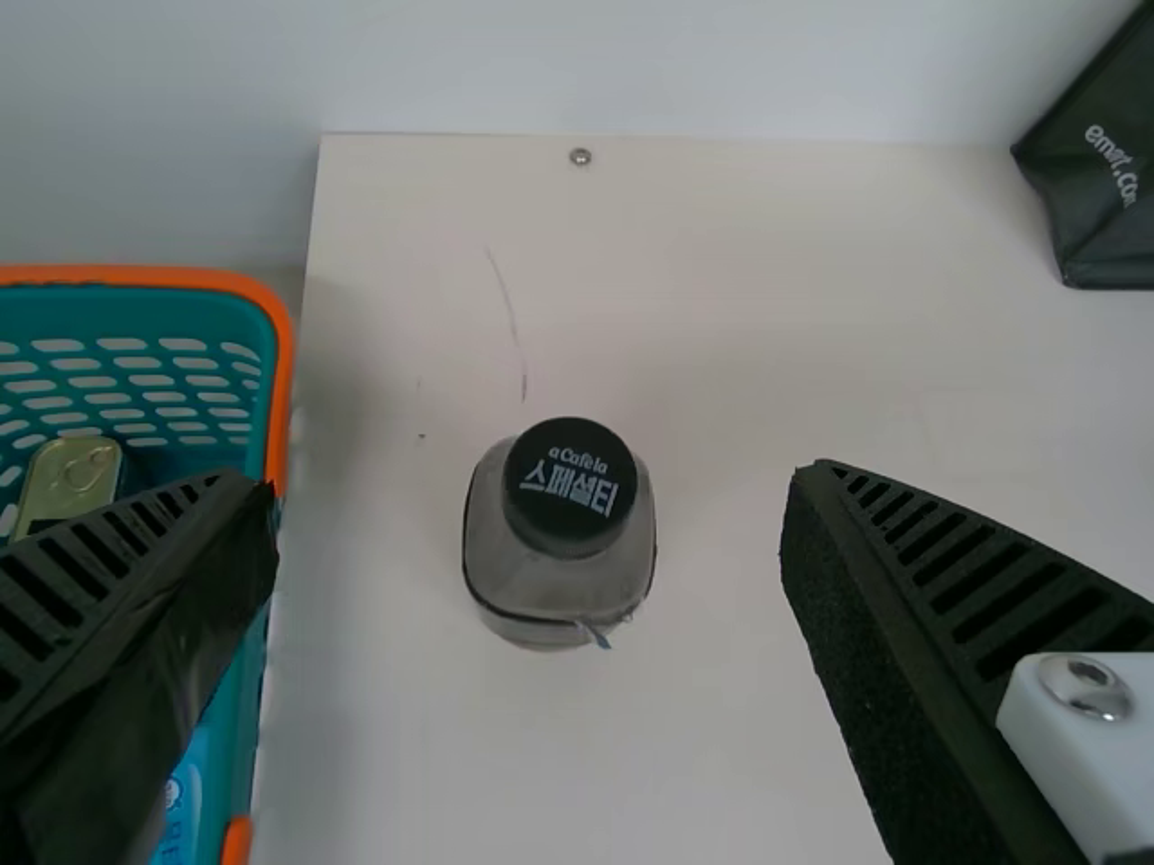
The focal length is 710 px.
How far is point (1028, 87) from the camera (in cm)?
45.7
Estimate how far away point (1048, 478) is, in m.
0.395
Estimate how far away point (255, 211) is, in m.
0.510
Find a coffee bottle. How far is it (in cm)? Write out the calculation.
Pixel: (556, 573)
Opposite edges: (462, 534), (655, 534)
Apparent span = 655 - 462 = 193 px
Physical span ≈ 6.3 cm
Distance from the camera = focal length × physical span / apparent span = 710 × 6.3 / 193 = 23.2 cm
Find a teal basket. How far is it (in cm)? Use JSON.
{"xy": [267, 370], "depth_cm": 32.0}
